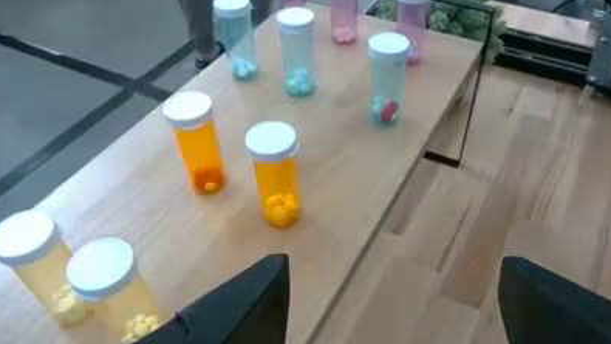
Query: From the camera's view, is it untrue that the yellow medicine bottle located at column 27, row 245 is not to the right of the white cap located at column 271, row 135?
A: yes B: no
Result: B
Query: A tray lid slides in from the camera's right side. Which is hidden first: the white cap located at column 271, row 135 or the yellow medicine bottle located at column 27, row 245?
A: the yellow medicine bottle B: the white cap
Result: B
Query: Pushing a blind up over this picture from the bottom, which disappears first: the yellow medicine bottle located at column 27, row 245 or the white cap located at column 271, row 135?
A: the white cap B: the yellow medicine bottle
Result: B
